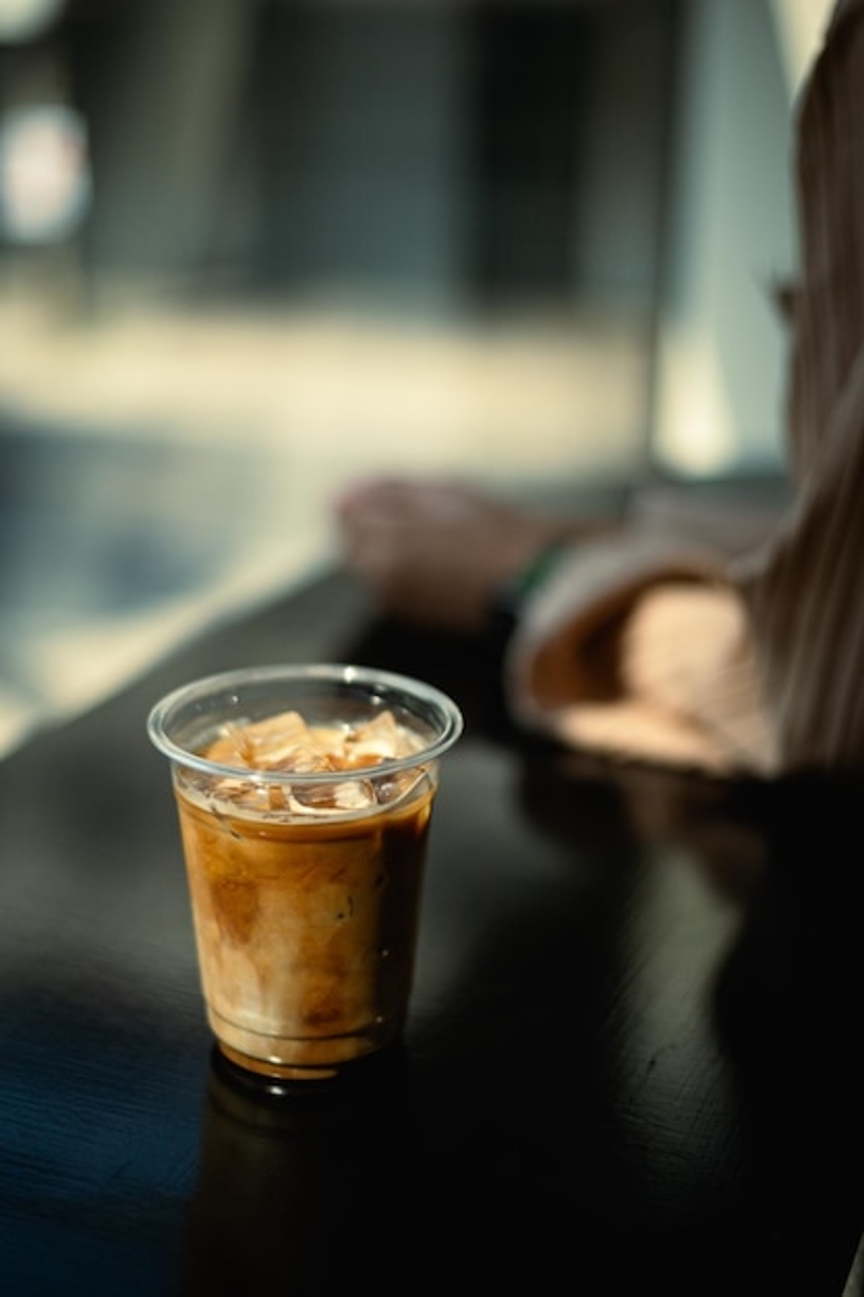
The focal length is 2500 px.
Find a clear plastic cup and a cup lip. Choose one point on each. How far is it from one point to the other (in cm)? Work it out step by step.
Clear plastic cup: at (305, 854), depth: about 71.0 cm
Cup lip: at (297, 674), depth: about 82.1 cm
Difference in the image plane: about 5.1 cm
Depth difference = 82.1 - 71.0 = 11.1 cm
Distance = sqrt(difference in the image plane^2 + depth difference^2) = sqrt(5.1^2 + 11.1^2) = 12.2 cm
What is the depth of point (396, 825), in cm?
72.3
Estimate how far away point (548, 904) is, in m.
0.858
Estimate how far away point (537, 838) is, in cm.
91.5
